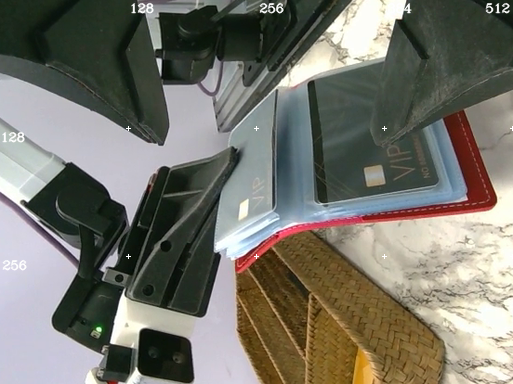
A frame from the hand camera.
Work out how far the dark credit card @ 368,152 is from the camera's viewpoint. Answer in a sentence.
Its depth is about 171 mm.
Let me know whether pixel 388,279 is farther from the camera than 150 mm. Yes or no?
yes
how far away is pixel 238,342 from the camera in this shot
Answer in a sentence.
I'd estimate 738 mm.
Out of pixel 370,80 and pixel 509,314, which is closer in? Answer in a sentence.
Pixel 370,80 is the nearer one.
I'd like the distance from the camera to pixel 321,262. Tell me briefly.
About 371 mm from the camera.
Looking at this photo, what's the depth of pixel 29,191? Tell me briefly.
Approximately 332 mm.
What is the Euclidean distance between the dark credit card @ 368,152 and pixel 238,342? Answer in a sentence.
My estimate is 658 mm.
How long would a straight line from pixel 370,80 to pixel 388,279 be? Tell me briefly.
Around 202 mm, point to point.
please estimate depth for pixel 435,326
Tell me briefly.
About 279 mm.
